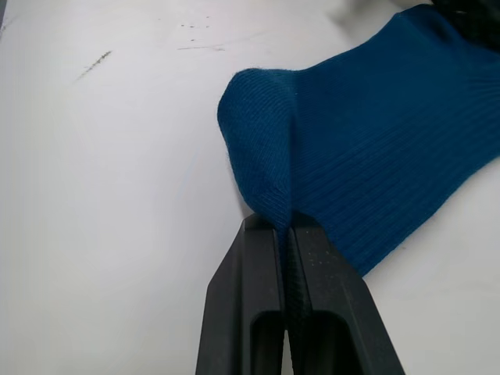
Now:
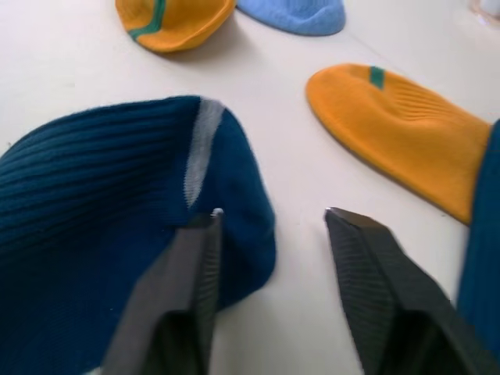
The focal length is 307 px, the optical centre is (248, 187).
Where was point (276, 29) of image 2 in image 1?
out of view
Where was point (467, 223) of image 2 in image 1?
out of view
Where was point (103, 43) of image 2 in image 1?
out of view
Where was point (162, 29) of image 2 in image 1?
out of view
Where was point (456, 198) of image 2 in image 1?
out of view
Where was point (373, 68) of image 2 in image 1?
out of view
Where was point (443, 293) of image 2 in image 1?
on the gripper
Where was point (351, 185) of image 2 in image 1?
out of view
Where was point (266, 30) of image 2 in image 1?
out of view
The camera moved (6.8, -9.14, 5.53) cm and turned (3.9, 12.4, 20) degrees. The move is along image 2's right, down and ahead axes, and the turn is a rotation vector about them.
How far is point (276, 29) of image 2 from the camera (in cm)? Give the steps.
Same point in image 1: out of view, so can't triangulate
Estimated depth ≈ 20.6 cm
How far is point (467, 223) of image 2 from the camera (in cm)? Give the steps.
Same point in image 1: out of view, so can't triangulate
Estimated depth ≈ 13.6 cm
